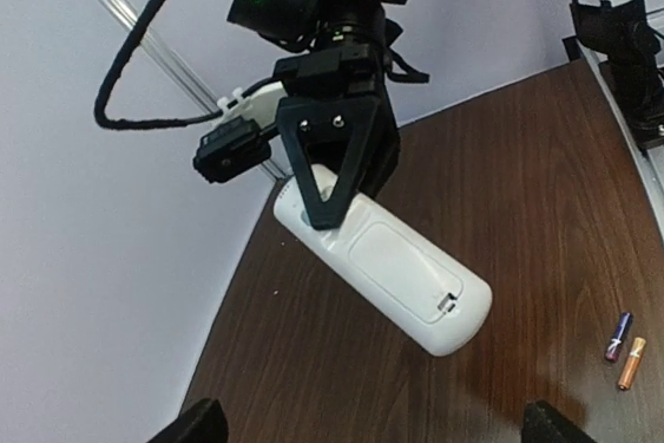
Q1. Rotate the picture 90 degrees clockwise: which edge, top or bottom, is the orange battery at [637, 350] now closer to?
A1. bottom

Q2. With only the camera's flash as light, would the white remote control receive less flash light than the purple-blue battery at [626, 319]?
A2. no

Q3. If this shot were displayed mirrored, like a selfie preview, is the orange battery at [637, 350] on the right or left of the white remote control?
A3. left

Q4. For the purple-blue battery at [626, 319] to stay on its side of the gripper but get farther away, must it move right or left in the camera's view?
A4. right

Q5. Starting at the white remote control in the picture, which direction, left or right, leads horizontally to the purple-blue battery at [626, 319]?
A5. right

